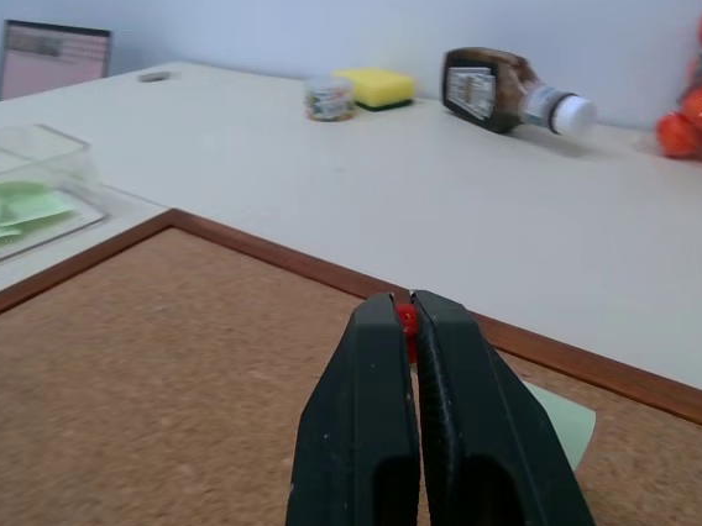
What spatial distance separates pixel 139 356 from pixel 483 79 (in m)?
0.442

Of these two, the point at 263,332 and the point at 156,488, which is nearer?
the point at 156,488

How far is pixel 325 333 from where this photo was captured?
0.230m

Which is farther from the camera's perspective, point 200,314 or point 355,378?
point 200,314

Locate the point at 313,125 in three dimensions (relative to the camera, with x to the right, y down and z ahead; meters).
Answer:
(-0.042, -0.156, 0.553)

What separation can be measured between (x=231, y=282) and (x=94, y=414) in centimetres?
9.8

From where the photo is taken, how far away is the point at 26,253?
0.314m

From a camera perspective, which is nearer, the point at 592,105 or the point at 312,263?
the point at 312,263

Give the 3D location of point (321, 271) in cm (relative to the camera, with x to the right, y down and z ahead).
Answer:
(-1.6, 0.5, 27.3)

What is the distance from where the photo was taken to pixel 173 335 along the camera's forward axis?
0.753 feet

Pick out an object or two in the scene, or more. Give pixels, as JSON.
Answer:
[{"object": "green note", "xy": [564, 422]}, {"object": "red pushpin", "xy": [404, 324]}]

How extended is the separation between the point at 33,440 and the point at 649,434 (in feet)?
0.758

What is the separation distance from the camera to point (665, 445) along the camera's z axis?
0.175m

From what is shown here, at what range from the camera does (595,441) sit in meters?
0.177

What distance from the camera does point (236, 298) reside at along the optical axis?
0.255 meters

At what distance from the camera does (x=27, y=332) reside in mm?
234

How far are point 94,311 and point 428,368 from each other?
0.224m

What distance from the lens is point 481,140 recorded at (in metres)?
0.506
